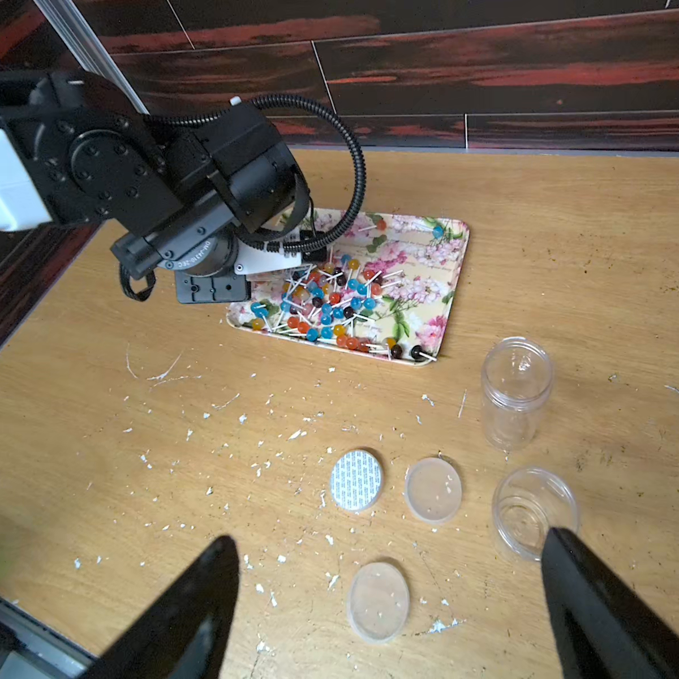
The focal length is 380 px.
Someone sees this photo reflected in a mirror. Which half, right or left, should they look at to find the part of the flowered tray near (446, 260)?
left
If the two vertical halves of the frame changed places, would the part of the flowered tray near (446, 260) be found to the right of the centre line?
no
